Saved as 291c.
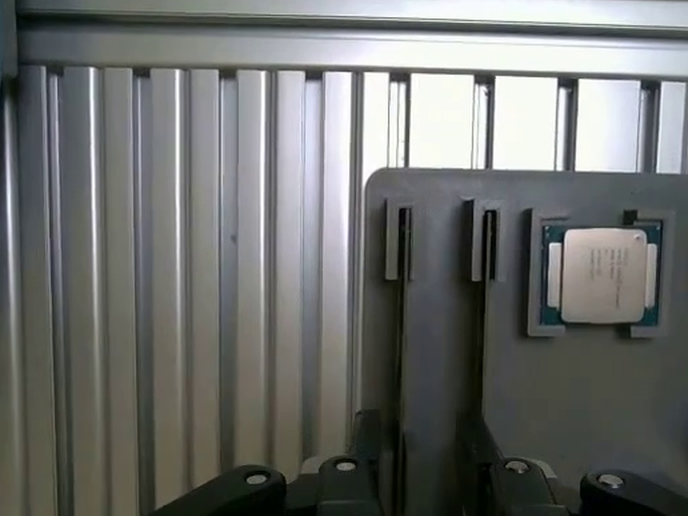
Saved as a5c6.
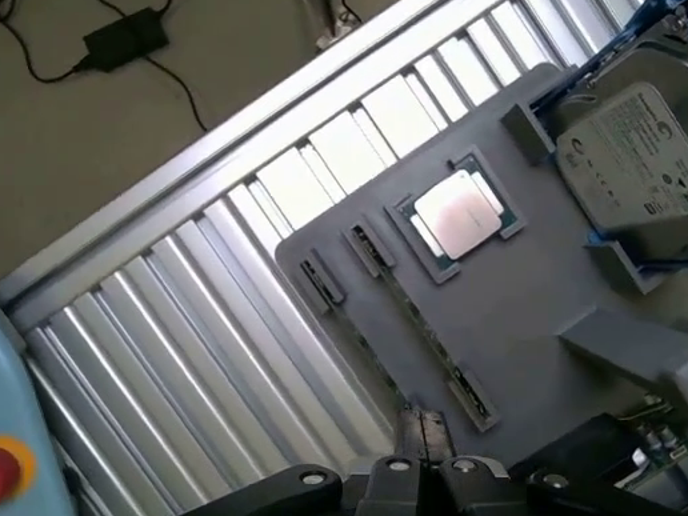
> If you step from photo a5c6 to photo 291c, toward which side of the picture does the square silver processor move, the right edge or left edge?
right edge
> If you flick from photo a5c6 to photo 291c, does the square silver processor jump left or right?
right
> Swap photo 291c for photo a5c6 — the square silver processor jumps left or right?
left
